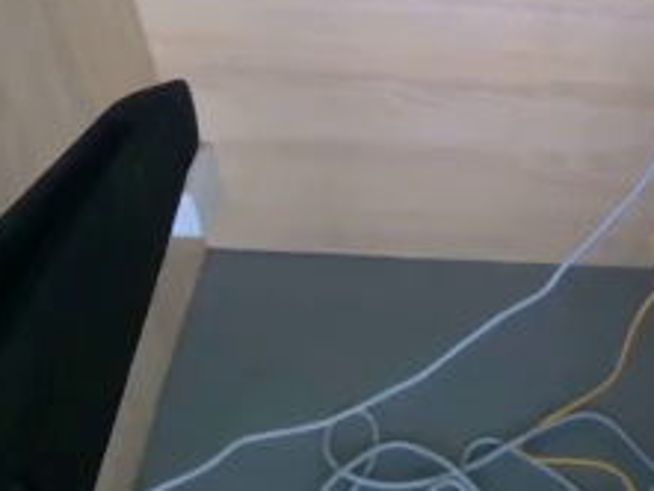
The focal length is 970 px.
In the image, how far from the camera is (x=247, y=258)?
1335 mm

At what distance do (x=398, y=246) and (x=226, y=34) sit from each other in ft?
1.248

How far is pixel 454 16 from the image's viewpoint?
998 millimetres

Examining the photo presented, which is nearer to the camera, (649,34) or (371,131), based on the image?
(649,34)

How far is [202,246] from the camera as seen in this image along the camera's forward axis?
4.383ft

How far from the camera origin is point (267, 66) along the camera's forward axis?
3.578ft

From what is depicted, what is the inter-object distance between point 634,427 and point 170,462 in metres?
0.528

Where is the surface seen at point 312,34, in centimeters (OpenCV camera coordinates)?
(-1.2, -21.7, 104.6)

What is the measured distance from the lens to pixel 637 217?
1185 millimetres

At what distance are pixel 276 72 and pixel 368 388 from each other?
0.389 meters

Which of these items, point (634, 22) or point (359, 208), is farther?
point (359, 208)

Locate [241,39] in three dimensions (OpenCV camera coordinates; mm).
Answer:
(-85, -213, 1065)

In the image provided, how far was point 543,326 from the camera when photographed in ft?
4.009

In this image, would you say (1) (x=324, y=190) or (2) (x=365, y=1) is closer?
(2) (x=365, y=1)

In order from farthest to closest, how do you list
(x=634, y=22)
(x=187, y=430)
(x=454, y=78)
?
(x=187, y=430)
(x=454, y=78)
(x=634, y=22)

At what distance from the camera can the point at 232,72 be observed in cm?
110.7

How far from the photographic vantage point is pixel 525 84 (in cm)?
105.3

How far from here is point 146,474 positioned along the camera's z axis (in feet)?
3.919

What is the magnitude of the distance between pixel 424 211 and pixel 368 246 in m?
0.105

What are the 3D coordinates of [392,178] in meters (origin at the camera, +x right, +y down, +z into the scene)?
(0.082, -0.076, 1.202)

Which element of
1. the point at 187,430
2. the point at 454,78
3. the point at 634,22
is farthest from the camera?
the point at 187,430

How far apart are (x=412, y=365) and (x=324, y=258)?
0.193 metres

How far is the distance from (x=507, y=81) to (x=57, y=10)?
0.452 meters
